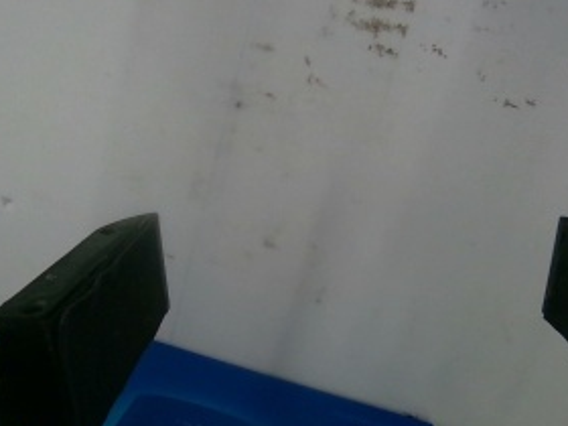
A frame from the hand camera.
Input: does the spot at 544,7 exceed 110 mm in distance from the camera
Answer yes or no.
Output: Yes
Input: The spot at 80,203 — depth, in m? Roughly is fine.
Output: 0.26 m
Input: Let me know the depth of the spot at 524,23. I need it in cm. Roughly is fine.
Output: 20 cm
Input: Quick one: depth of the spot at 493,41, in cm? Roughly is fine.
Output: 21 cm
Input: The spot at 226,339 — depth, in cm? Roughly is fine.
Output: 26 cm
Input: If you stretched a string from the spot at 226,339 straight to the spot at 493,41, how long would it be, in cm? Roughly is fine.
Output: 22 cm
